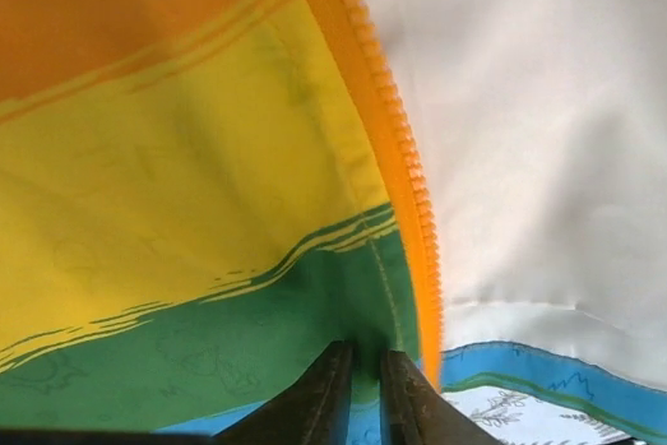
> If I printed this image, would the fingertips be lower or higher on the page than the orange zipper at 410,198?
lower
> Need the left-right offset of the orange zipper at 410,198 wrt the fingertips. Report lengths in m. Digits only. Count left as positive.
-0.012
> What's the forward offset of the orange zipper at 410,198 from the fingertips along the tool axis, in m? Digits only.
0.027
